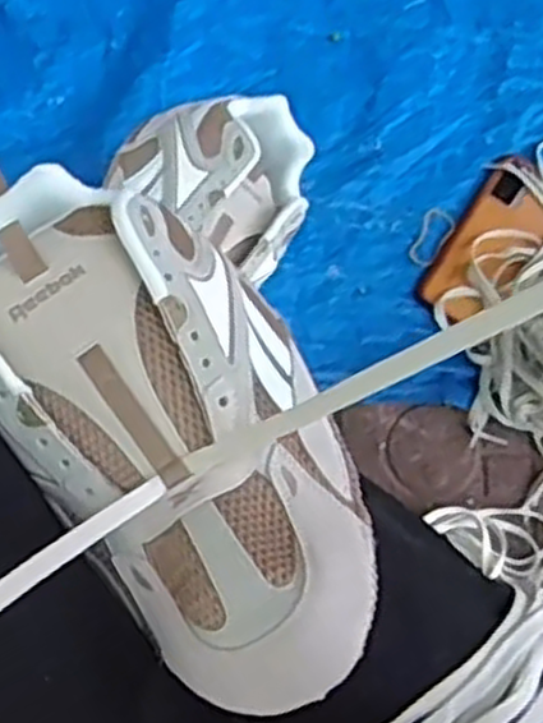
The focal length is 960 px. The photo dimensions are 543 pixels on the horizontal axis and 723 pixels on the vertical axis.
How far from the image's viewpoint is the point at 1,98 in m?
0.825

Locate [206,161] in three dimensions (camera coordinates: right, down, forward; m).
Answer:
(-0.049, -0.145, 0.708)

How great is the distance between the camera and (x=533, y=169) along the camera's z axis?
87.6 centimetres

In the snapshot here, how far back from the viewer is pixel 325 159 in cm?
86.2

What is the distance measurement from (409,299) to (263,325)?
438mm

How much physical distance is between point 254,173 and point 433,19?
276 mm

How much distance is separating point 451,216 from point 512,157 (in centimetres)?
7.9

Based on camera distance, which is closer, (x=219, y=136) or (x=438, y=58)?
(x=219, y=136)

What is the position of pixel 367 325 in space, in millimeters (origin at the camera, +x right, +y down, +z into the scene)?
(78, -29, 822)

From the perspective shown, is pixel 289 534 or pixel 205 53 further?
pixel 205 53

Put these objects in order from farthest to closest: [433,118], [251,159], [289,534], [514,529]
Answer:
[433,118] > [514,529] > [251,159] > [289,534]

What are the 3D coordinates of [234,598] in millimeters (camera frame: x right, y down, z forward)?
(-14, 87, 345)

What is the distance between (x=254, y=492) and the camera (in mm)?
367

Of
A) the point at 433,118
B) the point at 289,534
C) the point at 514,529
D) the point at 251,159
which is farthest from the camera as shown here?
the point at 433,118

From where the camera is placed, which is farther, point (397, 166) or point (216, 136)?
point (397, 166)

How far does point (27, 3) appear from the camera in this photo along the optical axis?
2.826 feet

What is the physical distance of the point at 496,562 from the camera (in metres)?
0.785

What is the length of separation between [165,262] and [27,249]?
0.055m

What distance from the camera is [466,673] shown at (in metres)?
0.394

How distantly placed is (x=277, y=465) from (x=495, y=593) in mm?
123

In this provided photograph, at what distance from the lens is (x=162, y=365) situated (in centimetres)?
37.2

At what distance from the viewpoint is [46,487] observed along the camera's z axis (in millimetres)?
377

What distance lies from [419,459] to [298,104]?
336 millimetres
